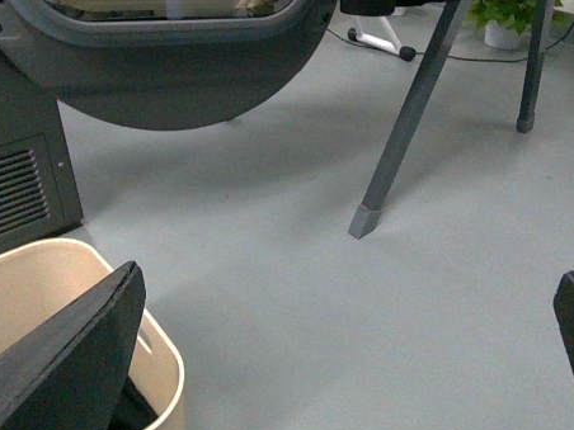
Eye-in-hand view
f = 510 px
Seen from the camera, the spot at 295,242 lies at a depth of 0.940 m.
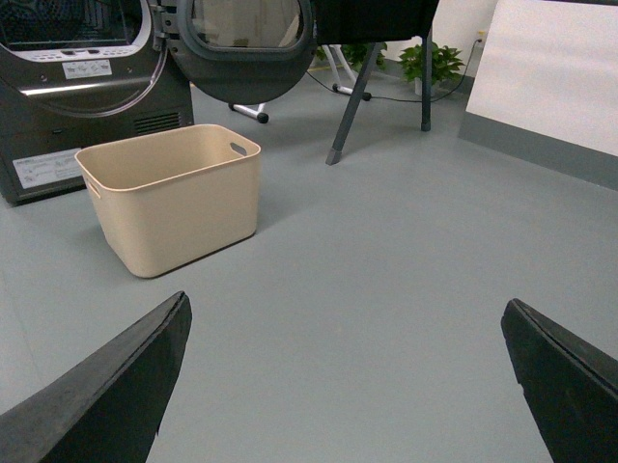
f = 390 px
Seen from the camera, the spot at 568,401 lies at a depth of 0.078 m.
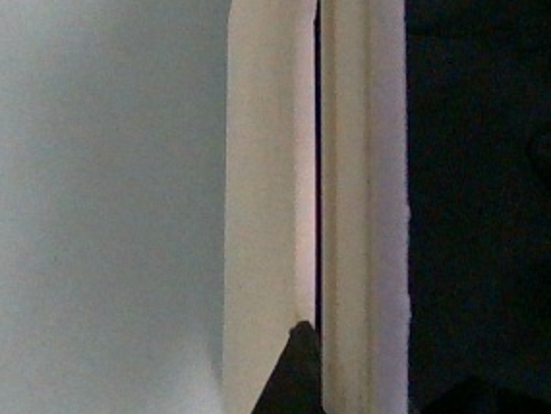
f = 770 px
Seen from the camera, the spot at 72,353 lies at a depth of 0.273 m.
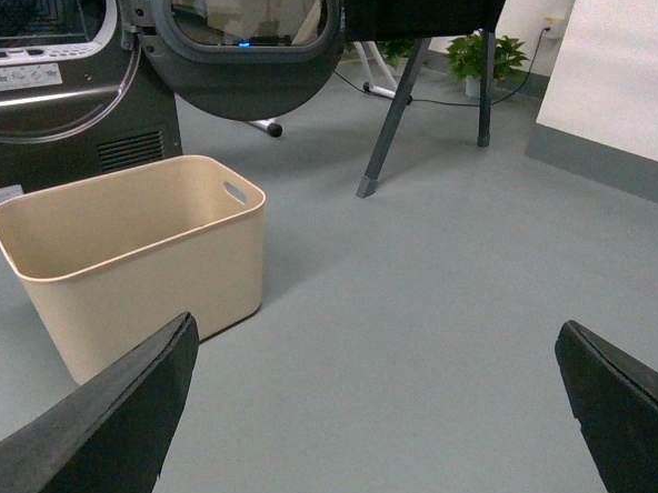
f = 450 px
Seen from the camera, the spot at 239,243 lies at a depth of 0.730 m.
